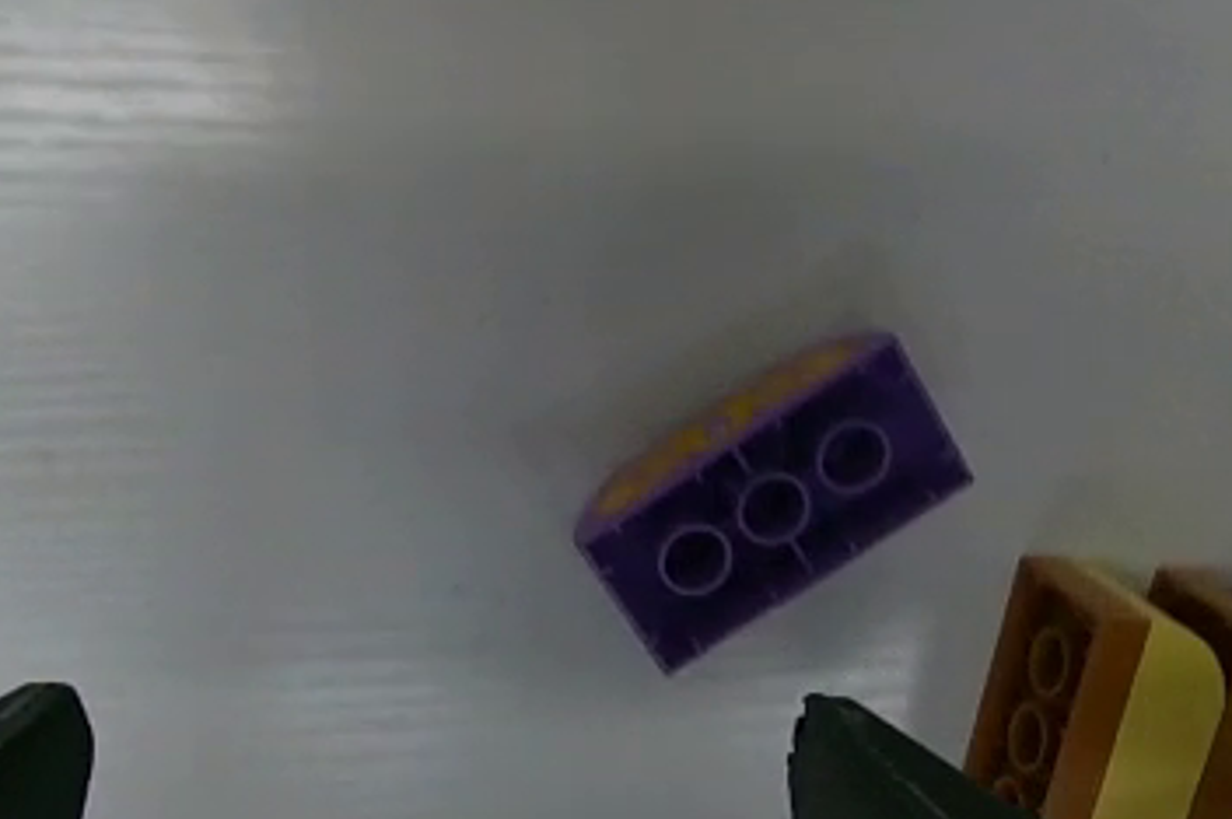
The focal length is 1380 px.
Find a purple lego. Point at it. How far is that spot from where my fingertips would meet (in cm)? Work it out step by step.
Where the fingertips would meet: pixel (416, 723), depth ≈ 14.9 cm
Purple lego: pixel (827, 453), depth ≈ 23.6 cm
Forward = object depth − fingertip depth = 23.6 − 14.9 = 8.7 cm
Right of the fingertips ≈ 6.7 cm
Down from the fingertips ≈ -3.7 cm
Total distance = √(forward² + right² + down²) = √(8.7² + 6.7² + (-3.7)²) = 11.6 cm
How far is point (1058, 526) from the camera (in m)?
0.27
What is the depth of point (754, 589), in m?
0.24
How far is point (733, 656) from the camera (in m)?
0.27
